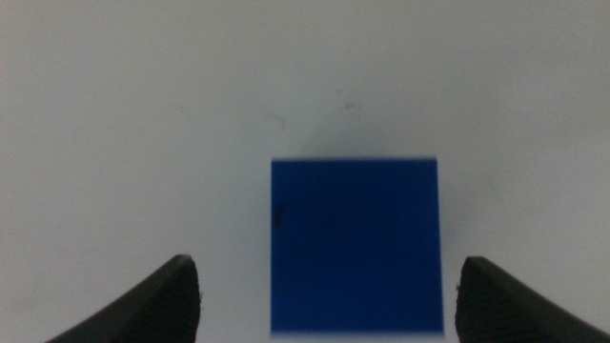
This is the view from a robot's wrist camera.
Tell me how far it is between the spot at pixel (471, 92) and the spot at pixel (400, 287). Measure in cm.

about 9.3 centimetres

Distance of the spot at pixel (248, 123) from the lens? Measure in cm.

about 17.8 centimetres

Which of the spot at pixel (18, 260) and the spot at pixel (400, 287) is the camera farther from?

the spot at pixel (18, 260)

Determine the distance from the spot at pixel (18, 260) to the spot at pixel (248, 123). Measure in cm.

about 10.9 centimetres

